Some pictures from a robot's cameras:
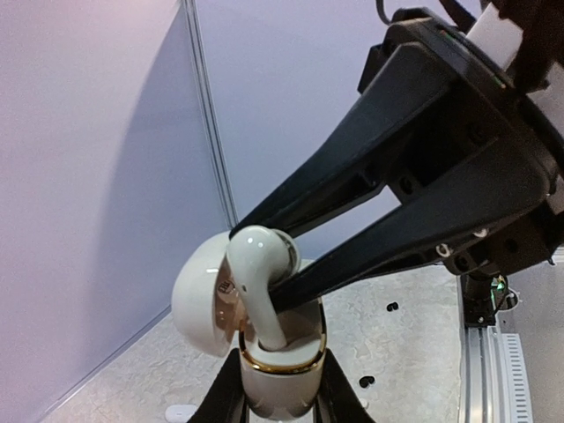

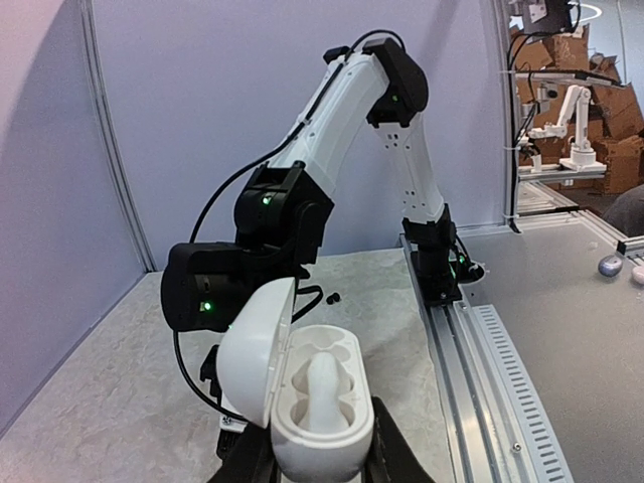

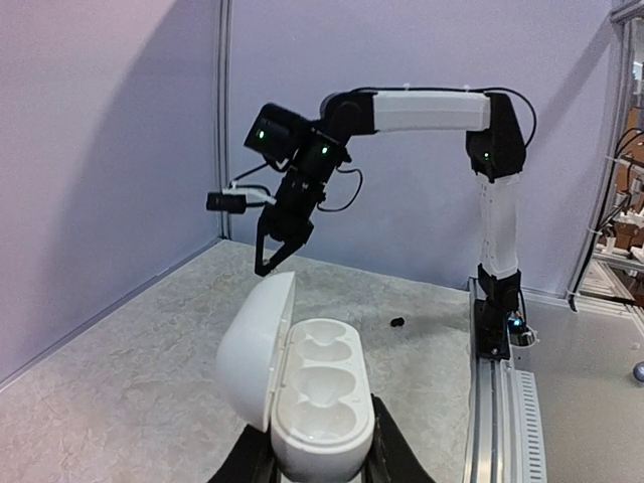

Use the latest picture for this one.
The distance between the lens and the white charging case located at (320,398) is 3.1 in.
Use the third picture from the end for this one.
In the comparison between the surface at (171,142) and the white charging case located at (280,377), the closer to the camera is the white charging case located at (280,377).
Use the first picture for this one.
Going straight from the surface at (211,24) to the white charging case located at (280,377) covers 40.0 in.
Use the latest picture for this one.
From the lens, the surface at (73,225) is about 21.5 in away.
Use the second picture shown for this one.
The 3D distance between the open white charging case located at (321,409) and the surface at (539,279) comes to 25.5 in.
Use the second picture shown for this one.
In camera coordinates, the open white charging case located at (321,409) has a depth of 2.7 in.
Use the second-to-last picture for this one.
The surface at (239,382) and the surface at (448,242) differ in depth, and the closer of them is the surface at (239,382).
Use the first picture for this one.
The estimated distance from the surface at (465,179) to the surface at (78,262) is 27.8 in.
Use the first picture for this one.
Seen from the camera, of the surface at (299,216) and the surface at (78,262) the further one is the surface at (78,262).
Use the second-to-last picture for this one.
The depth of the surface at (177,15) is 26.6 in.
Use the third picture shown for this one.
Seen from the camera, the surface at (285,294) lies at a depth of 3.8 in.
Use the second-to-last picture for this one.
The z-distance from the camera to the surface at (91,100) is 29.1 in.
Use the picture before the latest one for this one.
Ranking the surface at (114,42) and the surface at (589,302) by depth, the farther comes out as the surface at (114,42).
